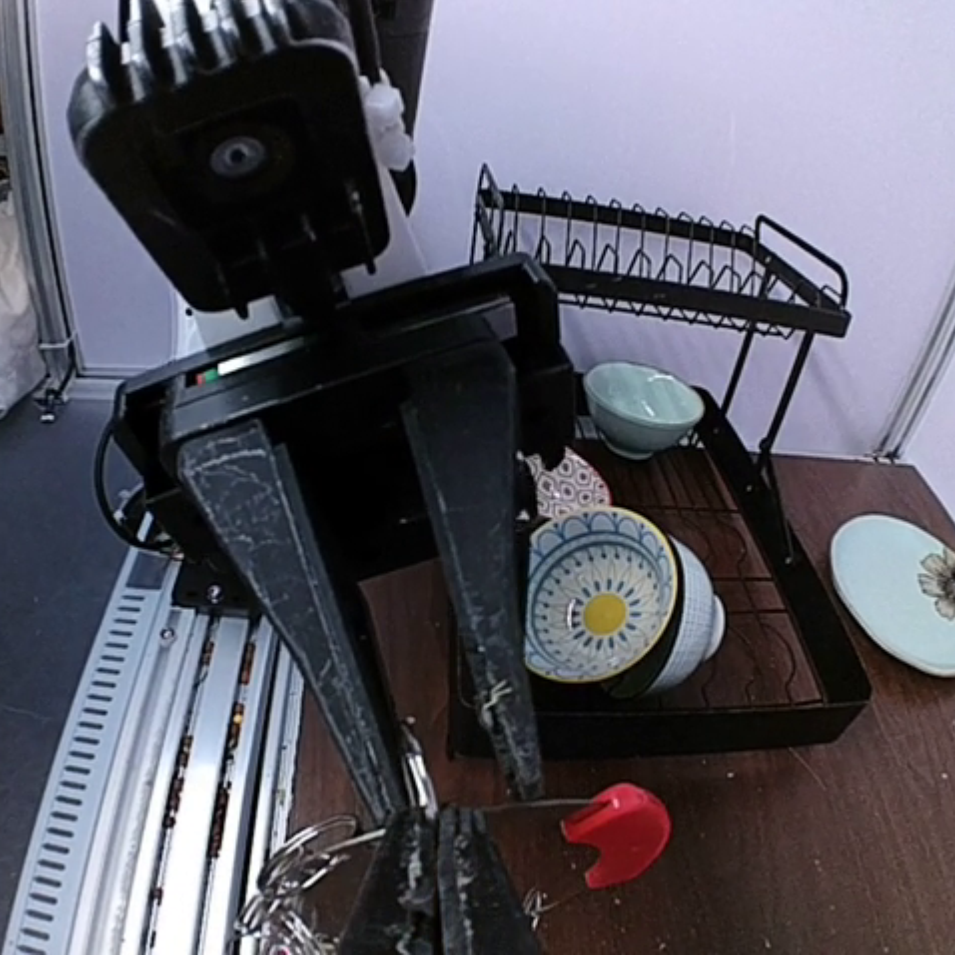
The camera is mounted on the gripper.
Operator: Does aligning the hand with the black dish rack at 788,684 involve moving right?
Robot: yes
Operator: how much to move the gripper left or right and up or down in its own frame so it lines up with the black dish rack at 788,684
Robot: right by 27 centimetres, down by 23 centimetres
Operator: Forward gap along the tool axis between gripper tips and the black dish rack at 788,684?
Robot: 28 centimetres
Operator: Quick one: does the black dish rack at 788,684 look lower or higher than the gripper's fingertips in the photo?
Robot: higher
